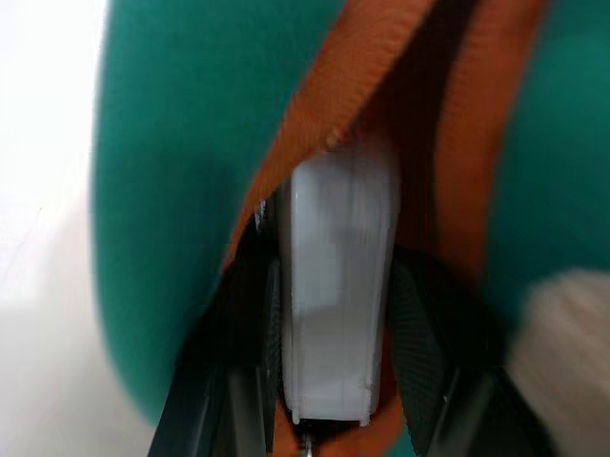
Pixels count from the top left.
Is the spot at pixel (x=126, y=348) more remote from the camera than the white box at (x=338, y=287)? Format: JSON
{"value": false}
